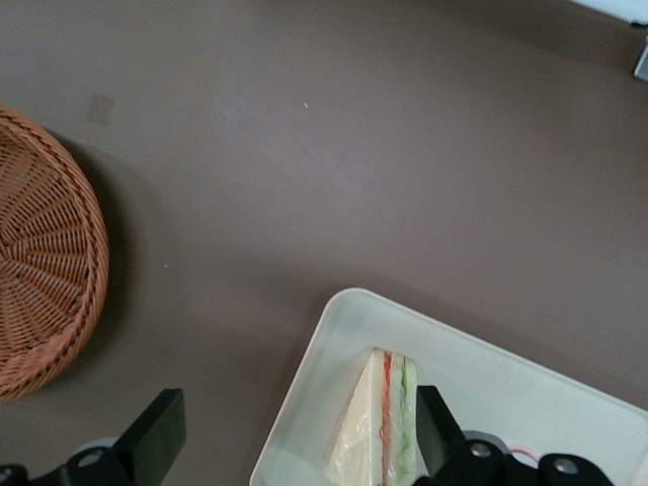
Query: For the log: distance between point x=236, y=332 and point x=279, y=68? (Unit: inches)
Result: I'd say 11.1 inches.
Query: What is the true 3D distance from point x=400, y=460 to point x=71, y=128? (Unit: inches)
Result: approx 18.3 inches
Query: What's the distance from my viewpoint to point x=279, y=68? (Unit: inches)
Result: The depth is 15.8 inches.
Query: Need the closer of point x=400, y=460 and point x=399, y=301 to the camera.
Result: I'd say point x=400, y=460.
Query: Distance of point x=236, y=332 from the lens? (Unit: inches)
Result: Its depth is about 16.7 inches.
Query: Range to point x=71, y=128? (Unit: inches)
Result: Roughly 16.3 inches from the viewpoint.
